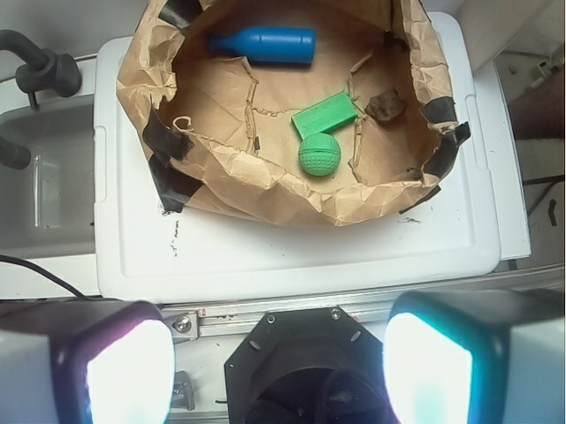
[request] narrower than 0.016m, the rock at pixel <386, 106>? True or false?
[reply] False
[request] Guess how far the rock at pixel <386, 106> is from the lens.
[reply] Maybe 280mm.
